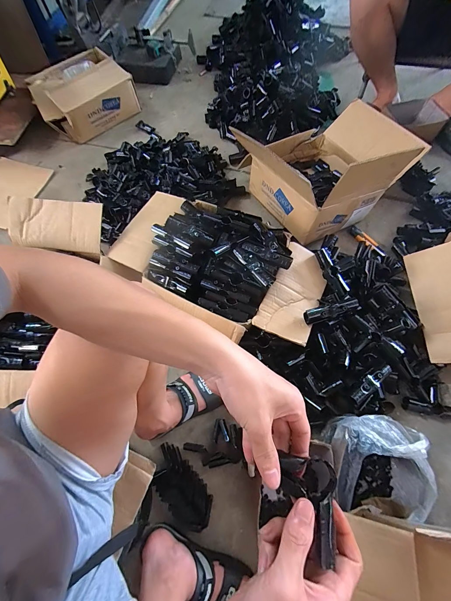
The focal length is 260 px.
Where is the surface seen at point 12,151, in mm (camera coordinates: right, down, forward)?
(-871, -607, 1070)

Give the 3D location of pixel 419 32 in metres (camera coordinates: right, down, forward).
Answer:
(0.634, -0.875, 0.856)

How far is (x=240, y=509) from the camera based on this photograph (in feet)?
1.977

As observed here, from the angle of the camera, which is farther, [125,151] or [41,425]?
[125,151]

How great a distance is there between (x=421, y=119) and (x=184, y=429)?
144.3 cm

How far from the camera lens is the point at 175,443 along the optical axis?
653 millimetres

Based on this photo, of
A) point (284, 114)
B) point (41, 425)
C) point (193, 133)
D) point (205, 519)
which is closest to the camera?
point (41, 425)

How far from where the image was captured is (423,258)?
28.65 inches

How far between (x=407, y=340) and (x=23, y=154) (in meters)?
1.546

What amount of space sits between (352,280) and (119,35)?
1.527 m

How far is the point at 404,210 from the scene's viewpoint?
0.903 m

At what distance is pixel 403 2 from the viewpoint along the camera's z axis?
2.499 feet

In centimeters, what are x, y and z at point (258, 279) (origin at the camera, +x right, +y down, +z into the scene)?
(7.8, -5.0, 62.2)

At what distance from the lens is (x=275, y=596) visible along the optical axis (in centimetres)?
20.0

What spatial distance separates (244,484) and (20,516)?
487mm

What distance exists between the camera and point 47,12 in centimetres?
127.2

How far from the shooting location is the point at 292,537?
0.728 feet

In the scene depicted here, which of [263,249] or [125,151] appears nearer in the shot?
[263,249]

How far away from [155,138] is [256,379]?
44.20 inches

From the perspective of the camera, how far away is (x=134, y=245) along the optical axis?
734 mm

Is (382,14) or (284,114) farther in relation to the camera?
(284,114)

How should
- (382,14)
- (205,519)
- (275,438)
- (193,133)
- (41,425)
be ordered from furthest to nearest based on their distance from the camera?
1. (193,133)
2. (382,14)
3. (205,519)
4. (41,425)
5. (275,438)

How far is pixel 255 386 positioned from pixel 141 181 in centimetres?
84.3
